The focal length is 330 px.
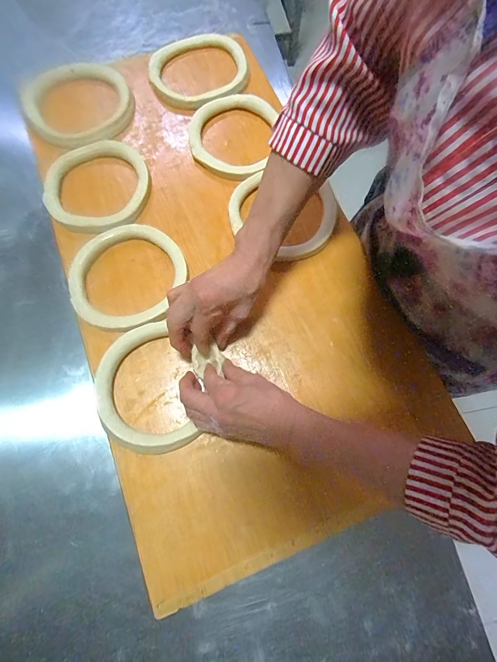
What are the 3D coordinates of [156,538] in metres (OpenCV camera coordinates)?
(-0.101, 0.229, 0.367)

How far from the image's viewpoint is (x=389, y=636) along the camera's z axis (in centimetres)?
34.1

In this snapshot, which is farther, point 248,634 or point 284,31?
point 284,31

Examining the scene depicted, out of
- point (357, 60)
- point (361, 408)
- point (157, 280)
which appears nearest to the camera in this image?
point (357, 60)

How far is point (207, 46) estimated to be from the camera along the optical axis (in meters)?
0.587

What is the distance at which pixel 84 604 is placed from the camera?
356 mm

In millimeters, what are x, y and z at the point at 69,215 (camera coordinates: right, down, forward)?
(-255, -165, 473)

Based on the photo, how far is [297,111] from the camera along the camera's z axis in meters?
0.313

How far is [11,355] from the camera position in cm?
43.5

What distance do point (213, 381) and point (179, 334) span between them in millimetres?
68

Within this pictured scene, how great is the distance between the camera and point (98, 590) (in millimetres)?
360

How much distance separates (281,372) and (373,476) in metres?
0.155

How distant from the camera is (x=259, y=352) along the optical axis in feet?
1.397

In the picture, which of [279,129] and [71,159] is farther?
[71,159]

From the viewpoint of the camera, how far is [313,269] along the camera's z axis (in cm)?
46.3

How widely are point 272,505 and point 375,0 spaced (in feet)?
1.529

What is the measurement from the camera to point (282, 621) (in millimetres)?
348

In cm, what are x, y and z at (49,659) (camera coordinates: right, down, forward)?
(-20.2, 33.4, 33.7)

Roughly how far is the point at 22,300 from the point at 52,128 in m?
0.271

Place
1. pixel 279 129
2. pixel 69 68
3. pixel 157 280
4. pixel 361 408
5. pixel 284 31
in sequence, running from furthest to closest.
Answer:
pixel 284 31 > pixel 69 68 > pixel 157 280 > pixel 361 408 > pixel 279 129

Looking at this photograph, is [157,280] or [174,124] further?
[174,124]

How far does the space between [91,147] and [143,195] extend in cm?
12.9

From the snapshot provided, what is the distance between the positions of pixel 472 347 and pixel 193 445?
0.334 metres
